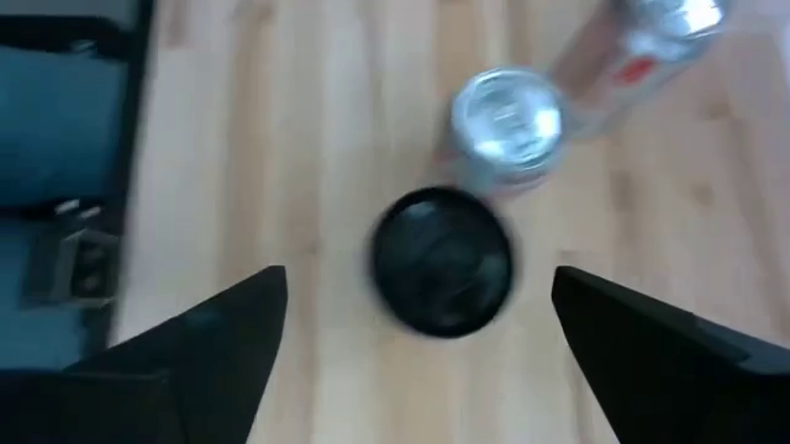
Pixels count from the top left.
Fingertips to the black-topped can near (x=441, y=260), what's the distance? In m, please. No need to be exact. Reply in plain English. Distance from the claw tips to the black-topped can near (x=441, y=260) is estimated at 0.03 m.
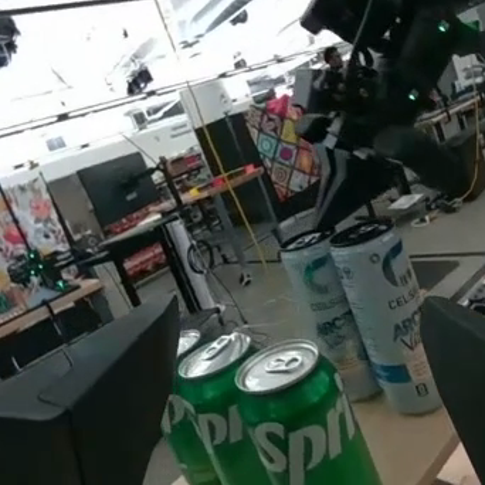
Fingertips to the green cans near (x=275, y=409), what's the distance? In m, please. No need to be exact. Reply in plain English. Distance from the claw tips to the green cans near (x=275, y=409) is estimated at 0.16 m.
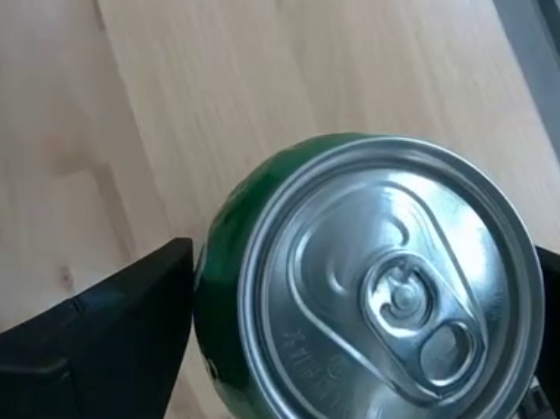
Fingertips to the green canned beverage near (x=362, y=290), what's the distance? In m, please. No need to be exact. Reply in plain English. Distance from the claw tips to the green canned beverage near (x=362, y=290) is estimated at 0.03 m.
